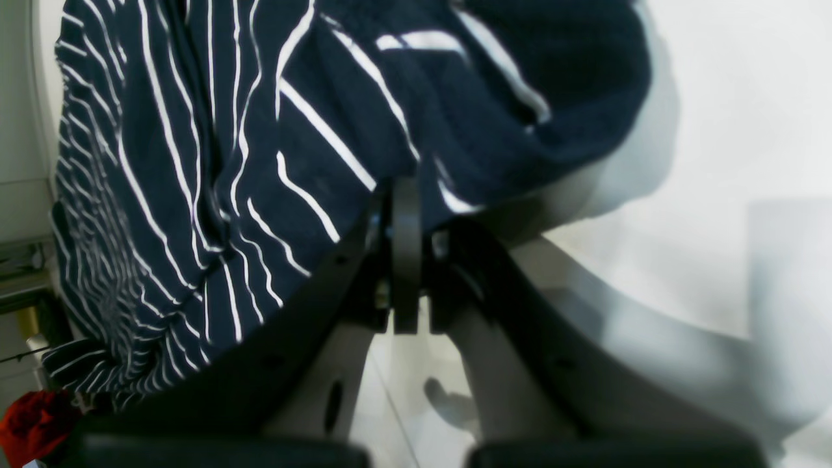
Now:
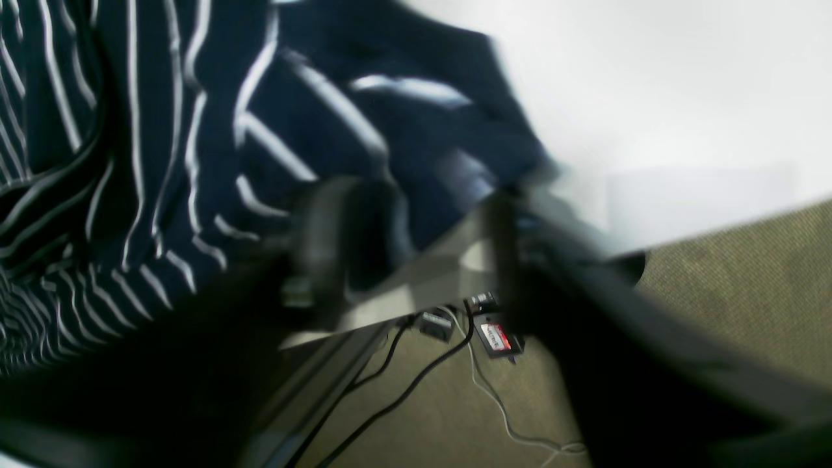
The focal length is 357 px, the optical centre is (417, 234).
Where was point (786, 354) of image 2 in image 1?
out of view
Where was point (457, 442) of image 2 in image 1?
out of view
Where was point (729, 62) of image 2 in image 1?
out of view
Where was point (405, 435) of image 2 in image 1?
out of view
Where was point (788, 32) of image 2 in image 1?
out of view
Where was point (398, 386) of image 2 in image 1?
out of view
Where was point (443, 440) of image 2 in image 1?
out of view
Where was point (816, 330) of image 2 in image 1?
out of view
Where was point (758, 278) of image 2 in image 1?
out of view
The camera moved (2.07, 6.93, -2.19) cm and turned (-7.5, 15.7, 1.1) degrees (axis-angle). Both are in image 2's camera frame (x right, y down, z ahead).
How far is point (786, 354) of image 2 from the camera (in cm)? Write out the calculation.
Match in image 1: out of view, so can't triangulate
Depth by eye: about 74.7 cm
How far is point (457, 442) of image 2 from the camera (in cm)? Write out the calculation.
Match in image 1: out of view, so can't triangulate
Depth by eye: about 119.0 cm
